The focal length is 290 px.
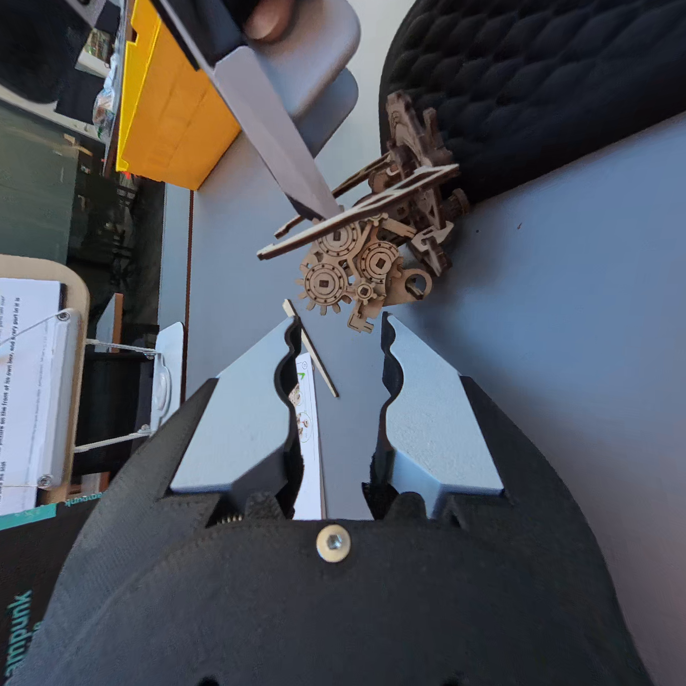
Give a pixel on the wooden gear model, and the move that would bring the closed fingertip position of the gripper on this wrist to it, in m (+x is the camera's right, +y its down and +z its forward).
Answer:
(371, 252), offset (0.013, -0.024, -0.030)

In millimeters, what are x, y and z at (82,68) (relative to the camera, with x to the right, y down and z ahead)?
(-3207, -3378, 3541)

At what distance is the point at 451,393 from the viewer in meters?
0.09

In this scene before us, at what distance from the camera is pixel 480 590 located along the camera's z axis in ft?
0.15

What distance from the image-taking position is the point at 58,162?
3.34 m

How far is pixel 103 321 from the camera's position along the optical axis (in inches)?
66.84

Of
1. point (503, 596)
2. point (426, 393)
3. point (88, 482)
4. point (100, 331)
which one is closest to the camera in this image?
point (503, 596)

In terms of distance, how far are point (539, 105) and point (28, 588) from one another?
488mm

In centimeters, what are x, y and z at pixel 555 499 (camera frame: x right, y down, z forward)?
(4.4, 3.3, 6.0)

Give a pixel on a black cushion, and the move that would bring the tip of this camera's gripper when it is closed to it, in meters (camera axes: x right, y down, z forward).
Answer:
(538, 93), offset (0.076, -0.082, -0.041)

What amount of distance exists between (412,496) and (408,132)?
12.9cm

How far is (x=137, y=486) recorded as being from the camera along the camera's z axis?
0.207 feet

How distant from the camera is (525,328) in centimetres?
12.5

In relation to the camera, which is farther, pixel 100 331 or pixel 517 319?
pixel 100 331

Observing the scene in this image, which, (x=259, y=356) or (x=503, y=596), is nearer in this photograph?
(x=503, y=596)

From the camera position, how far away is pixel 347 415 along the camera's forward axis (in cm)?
19.6

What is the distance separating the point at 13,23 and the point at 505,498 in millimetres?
245

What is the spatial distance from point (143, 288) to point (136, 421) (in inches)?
147.05

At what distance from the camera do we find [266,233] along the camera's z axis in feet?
0.97
